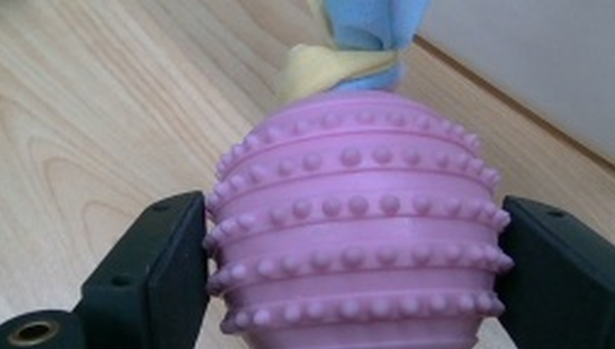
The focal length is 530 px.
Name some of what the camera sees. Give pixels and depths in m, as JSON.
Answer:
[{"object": "toy", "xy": [355, 235], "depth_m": 0.071}]

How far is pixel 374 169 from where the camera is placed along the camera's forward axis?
0.246 feet

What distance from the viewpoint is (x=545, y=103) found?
0.20 meters

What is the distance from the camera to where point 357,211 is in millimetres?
72

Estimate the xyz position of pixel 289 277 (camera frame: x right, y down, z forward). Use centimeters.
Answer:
(-0.2, 1.4, 7.2)

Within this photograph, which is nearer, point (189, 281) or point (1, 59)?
point (189, 281)

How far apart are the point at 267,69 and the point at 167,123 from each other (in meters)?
0.05

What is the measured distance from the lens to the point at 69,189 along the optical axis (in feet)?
0.73

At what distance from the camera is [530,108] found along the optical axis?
20.8 centimetres

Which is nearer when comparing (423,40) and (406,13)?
(406,13)

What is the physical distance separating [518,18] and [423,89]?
0.179 ft

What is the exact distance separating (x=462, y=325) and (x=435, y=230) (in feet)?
0.05

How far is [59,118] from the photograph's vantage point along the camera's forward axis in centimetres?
23.8

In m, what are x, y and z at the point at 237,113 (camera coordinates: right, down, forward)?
(-0.030, -0.026, 0.231)

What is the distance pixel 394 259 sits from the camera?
0.229 ft

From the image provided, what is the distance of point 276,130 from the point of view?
8.1cm

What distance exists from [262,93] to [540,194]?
121 mm

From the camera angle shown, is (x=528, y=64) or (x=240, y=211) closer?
(x=240, y=211)
